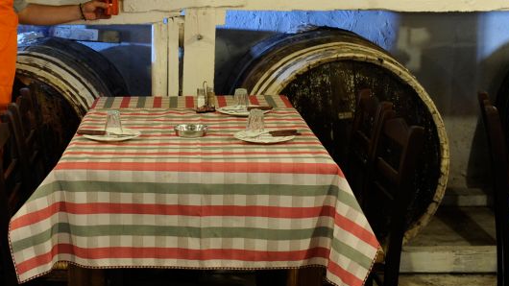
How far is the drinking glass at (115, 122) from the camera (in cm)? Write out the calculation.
Opposite edges: (113, 109), (113, 135)
Actual size ≈ 8.4 cm
Size in pixels = 135 - 109 = 26 px
Focal length ≈ 760 px
Depth = focal length * actual size / size in pixels = 760 * 8.4 / 26 = 245.5 cm
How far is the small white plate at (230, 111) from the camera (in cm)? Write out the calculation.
Opposite edges: (216, 109), (249, 112)
Actual size ≈ 12.4 cm
Size in pixels = sqrt((249 - 216)^2 + (112 - 109)^2) = 33 px
Depth = focal length * actual size / size in pixels = 760 * 12.4 / 33 = 285.6 cm
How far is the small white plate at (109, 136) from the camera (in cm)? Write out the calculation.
Opposite edges: (82, 137), (140, 132)
Actual size ≈ 18.6 cm
Size in pixels = sqrt((140 - 82)^2 + (137 - 132)^2) = 58 px
Depth = focal length * actual size / size in pixels = 760 * 18.6 / 58 = 243.7 cm
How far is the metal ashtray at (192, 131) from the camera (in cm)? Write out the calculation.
Opposite edges: (174, 130), (206, 130)
Actual size ≈ 10.7 cm
Size in pixels = 206 - 174 = 32 px
Depth = focal length * actual size / size in pixels = 760 * 10.7 / 32 = 254.1 cm
